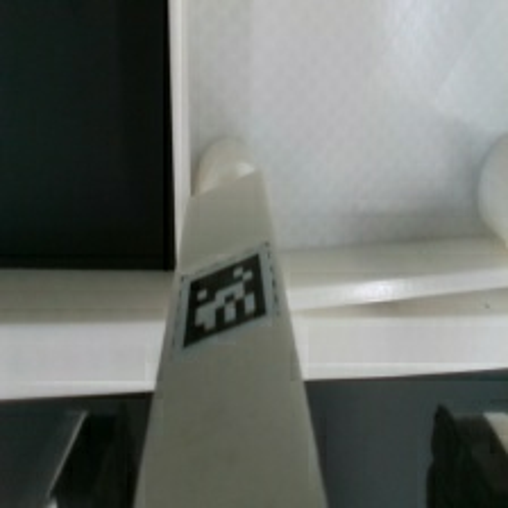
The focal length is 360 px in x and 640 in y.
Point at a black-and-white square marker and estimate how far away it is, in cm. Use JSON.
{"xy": [218, 300], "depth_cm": 9.9}
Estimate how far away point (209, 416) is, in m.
0.075
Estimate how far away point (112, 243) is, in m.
0.178
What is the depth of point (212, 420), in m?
0.075
